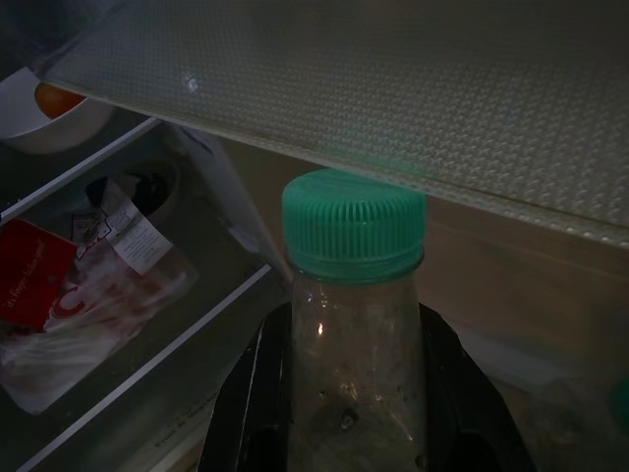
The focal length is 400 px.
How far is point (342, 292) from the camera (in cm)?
7.6
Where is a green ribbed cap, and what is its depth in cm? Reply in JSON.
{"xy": [355, 230], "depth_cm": 7.2}
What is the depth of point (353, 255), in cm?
7.4
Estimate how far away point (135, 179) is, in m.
0.669
